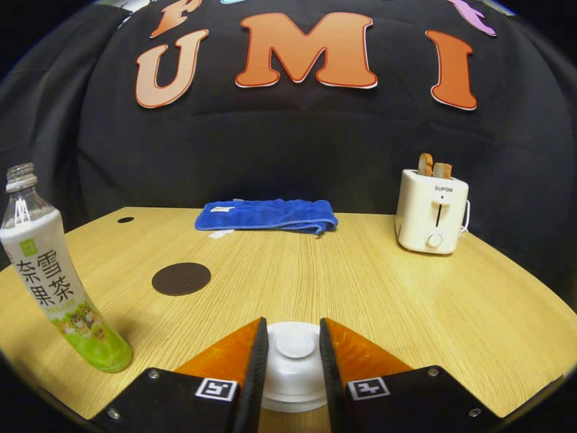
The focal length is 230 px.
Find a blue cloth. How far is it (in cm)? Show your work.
Pixel: (287, 215)
Endpoints: (199, 215), (335, 217)
Size in pixels = √((335 − 199)² + (217 − 215)²) = 136 px
Physical size ≈ 34.6 cm
Distance from the camera = focal length × physical size ÷ size in pixels = 230 × 34.6 ÷ 136 = 58.5 cm
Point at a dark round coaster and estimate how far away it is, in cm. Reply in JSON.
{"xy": [182, 278], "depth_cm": 31.0}
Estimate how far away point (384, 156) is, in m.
0.58
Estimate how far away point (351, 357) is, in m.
0.09
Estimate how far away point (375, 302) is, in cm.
26.3
